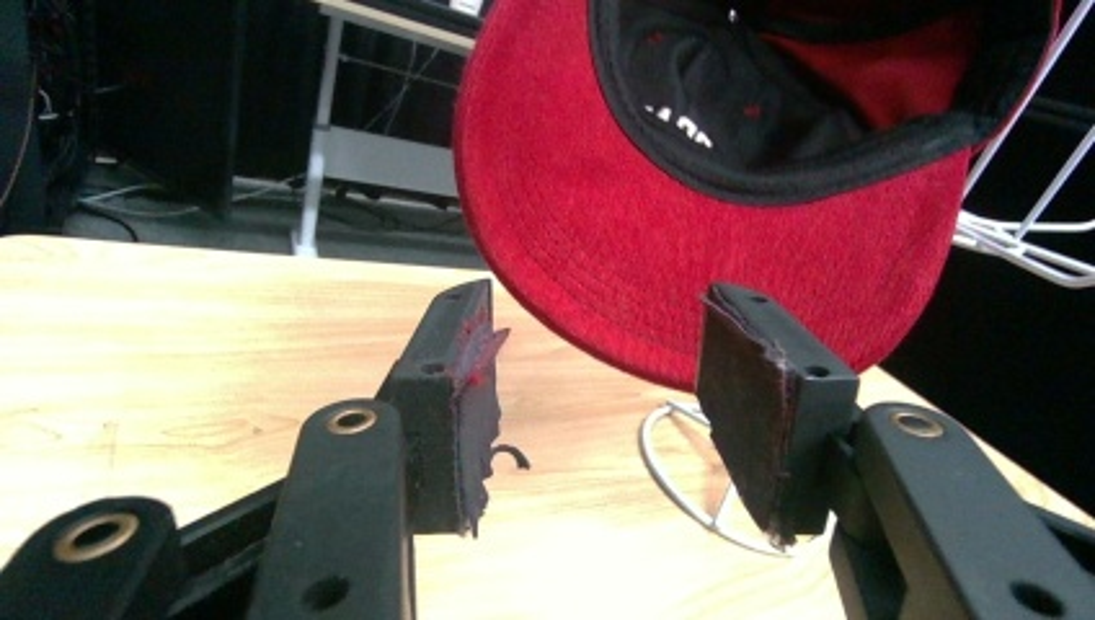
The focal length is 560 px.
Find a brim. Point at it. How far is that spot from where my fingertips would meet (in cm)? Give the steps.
Where the fingertips would meet: at (597, 320), depth ≈ 11.2 cm
Brim: at (605, 244), depth ≈ 19.7 cm
Ahead = object depth - fingertip depth = 19.7 - 11.2 = 8.5 cm
Right of the fingertips ≈ 1.0 cm
Down from the fingertips ≈ -2.5 cm
Straight-line distance = sqrt(ahead^2 + right^2 + down^2) = sqrt(8.5^2 + 1.0^2 + (-2.5)^2) = 8.9 cm
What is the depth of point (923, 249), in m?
0.194
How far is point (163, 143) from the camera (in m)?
1.521
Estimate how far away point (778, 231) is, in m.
0.205
